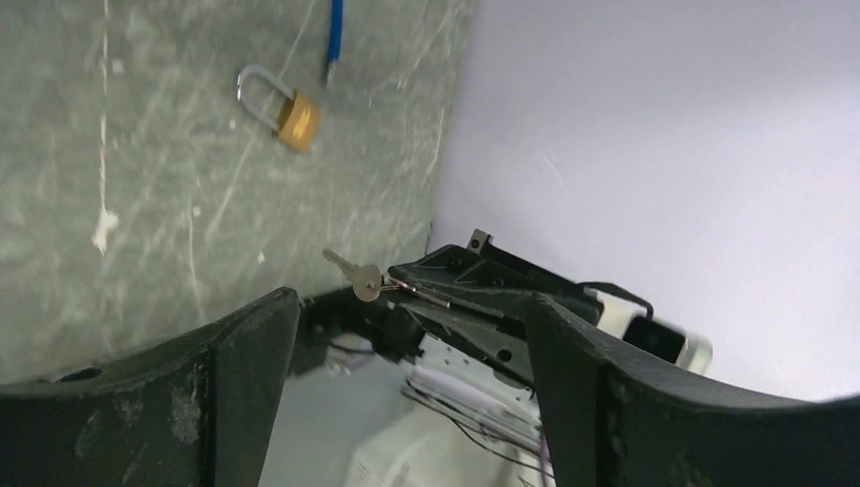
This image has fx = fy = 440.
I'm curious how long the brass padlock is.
0.102 m
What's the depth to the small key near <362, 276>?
0.226 m
